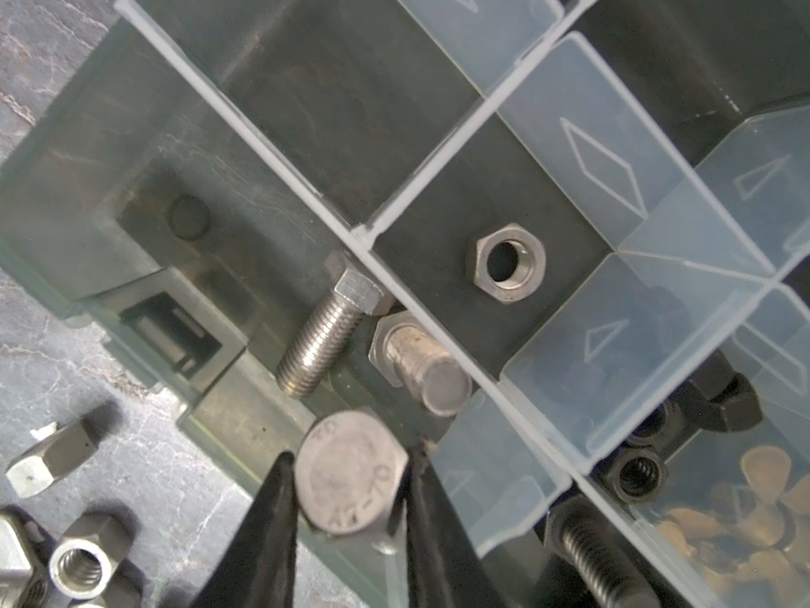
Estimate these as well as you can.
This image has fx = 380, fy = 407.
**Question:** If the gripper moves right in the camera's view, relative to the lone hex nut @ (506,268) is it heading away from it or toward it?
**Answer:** toward it

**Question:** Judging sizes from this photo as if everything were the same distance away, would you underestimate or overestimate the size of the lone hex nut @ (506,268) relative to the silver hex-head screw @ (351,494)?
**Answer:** underestimate

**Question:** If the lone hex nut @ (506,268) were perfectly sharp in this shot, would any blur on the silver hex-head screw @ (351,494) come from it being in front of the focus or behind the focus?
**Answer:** in front of the focus

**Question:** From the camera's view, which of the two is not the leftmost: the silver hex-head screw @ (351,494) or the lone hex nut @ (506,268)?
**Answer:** the lone hex nut

